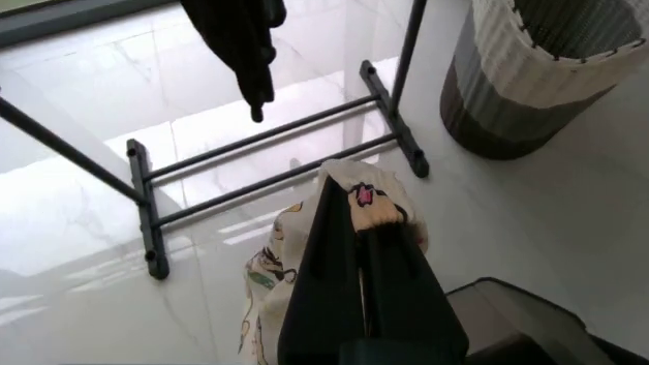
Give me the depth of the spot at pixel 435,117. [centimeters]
Approximately 98.9 cm
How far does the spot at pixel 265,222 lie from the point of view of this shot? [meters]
Approximately 0.856 m
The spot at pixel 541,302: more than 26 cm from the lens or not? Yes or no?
Yes
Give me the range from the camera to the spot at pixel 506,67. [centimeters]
Approximately 59.1 cm
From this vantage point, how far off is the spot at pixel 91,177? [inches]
Approximately 35.8 in
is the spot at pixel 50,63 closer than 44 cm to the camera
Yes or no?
No
